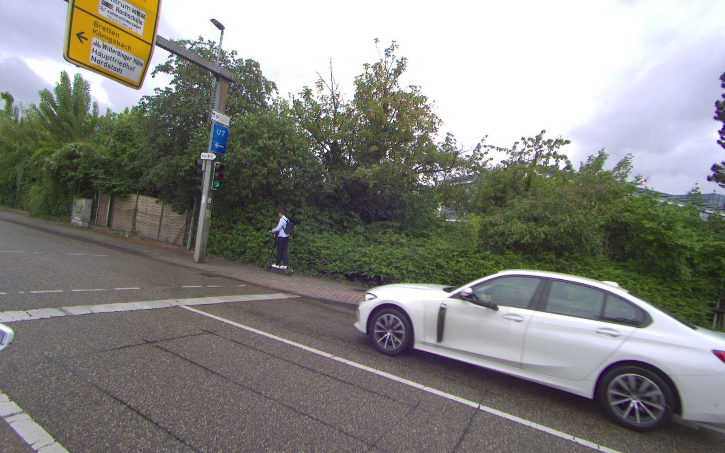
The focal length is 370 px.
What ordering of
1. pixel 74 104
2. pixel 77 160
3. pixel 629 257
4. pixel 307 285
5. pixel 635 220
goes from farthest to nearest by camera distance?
pixel 74 104 > pixel 77 160 > pixel 629 257 > pixel 635 220 > pixel 307 285

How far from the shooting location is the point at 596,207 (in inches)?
491

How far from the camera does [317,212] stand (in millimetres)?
14016

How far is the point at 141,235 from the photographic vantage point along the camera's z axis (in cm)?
1712

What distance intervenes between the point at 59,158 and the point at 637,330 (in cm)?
2248

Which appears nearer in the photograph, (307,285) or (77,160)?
(307,285)

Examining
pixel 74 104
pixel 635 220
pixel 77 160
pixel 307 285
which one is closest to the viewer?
pixel 307 285

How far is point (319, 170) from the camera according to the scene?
1326cm

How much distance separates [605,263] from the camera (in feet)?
38.9

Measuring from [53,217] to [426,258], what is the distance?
72.1ft

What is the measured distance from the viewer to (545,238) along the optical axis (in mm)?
11524

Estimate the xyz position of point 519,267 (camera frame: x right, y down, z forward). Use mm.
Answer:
(4936, 1241, 11668)

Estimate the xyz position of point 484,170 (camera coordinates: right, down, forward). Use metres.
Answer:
(5.48, -2.42, 16.74)

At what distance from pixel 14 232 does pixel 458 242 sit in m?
16.4

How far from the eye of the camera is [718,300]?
1210 cm

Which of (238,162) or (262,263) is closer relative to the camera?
(238,162)

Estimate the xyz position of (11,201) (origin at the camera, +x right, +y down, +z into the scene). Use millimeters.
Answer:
(-27246, -1831, 29206)

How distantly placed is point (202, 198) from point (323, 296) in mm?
8514

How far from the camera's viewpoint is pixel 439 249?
1227 centimetres

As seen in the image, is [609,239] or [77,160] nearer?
[609,239]

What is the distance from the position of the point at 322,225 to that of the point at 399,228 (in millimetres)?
3023

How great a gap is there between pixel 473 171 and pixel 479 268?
18.0 ft

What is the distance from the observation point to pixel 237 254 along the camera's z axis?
13.7 m
